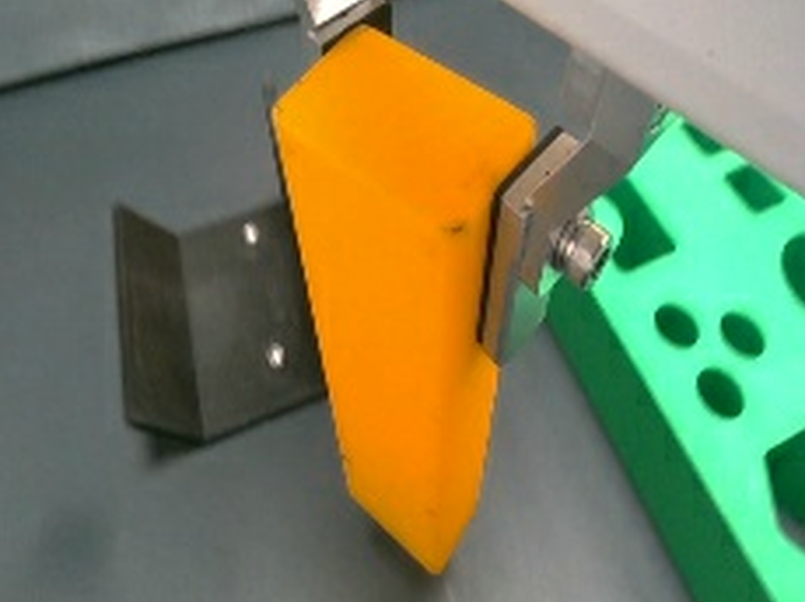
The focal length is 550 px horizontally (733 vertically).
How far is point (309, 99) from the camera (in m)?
0.132
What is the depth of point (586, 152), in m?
0.106
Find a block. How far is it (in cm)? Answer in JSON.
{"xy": [393, 162], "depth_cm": 12.2}
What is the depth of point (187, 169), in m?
0.391
